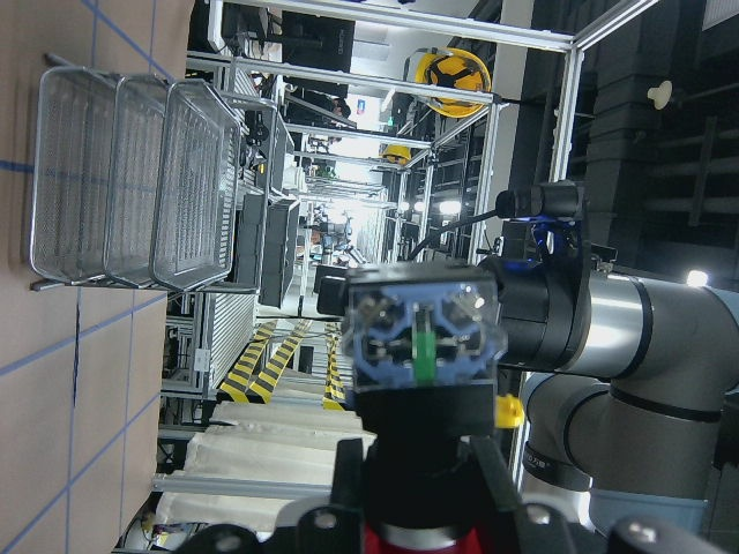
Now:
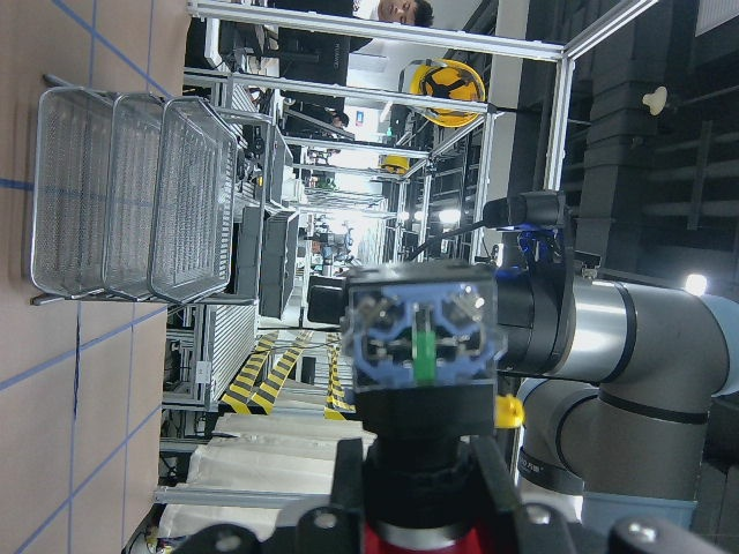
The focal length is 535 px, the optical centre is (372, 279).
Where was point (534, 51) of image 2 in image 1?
[541, 40]
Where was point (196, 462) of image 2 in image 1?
[194, 449]
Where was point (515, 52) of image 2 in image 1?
[522, 41]
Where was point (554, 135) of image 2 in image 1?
[561, 127]
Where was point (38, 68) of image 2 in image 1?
[40, 47]
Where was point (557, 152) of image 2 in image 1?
[563, 144]
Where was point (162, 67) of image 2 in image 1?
[165, 49]
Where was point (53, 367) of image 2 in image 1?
[53, 354]
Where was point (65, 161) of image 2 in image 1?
[66, 143]
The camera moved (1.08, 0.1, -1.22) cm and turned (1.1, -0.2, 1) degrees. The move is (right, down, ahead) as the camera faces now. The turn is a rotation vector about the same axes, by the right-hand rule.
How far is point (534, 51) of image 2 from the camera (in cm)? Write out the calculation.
In image 1: (541, 40)
Lens distortion: small
Corrected for the turn = (541, 40) rotated by (-1.1, 0.2, -1) degrees = (538, 49)
Shift in x = 538 − 534 = 4 px, too small to triangulate
Depth by eye ≈ 130.5 cm
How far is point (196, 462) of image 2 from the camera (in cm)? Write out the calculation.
In image 1: (194, 449)
Lens distortion: small
Corrected for the turn = (194, 449) rotated by (-1.1, 0.2, -1) degrees = (198, 463)
Shift in x = 198 − 196 = 2 px, too small to triangulate
Depth by eye ≈ 220.8 cm
